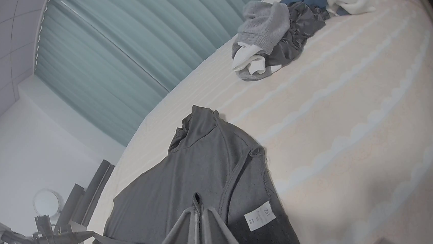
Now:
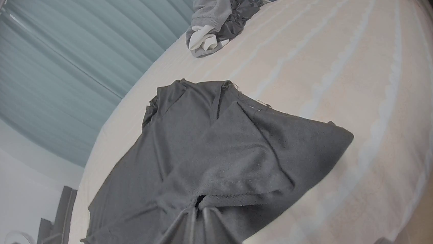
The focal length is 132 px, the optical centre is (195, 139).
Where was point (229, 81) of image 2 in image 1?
[260, 148]
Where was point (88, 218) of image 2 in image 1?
[111, 208]
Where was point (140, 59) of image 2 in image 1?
[190, 55]
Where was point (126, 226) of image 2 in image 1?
[133, 240]
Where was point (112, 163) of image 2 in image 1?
[141, 166]
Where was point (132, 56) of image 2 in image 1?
[182, 51]
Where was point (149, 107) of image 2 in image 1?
[180, 130]
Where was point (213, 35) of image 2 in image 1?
[261, 58]
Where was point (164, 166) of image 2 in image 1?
[172, 212]
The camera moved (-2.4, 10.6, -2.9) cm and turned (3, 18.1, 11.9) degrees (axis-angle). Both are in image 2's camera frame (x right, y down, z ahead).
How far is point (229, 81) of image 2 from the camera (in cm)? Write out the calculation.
Same point in image 1: (260, 148)
Lens distortion: small
Without the rotation = (260, 148) rotated by (-3, -18.1, -11.9) degrees = (215, 146)
Disparity in y = 146 - 81 = 65 px
Pixels from centre = 146 - 139 = 7 px
Depth = (focal length * move down - pixels from centre * move ahead) / disparity = (132 * 10.6 - 7 * (-2.9)) / 65 = (1399.2 - (-20.3)) / 65 = 1419.5 / 65 = 21.8 cm
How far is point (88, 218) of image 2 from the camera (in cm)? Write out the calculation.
Same point in image 1: (111, 208)
Lens distortion: too large to triangulate
Depth by eye ~ 39.3 cm
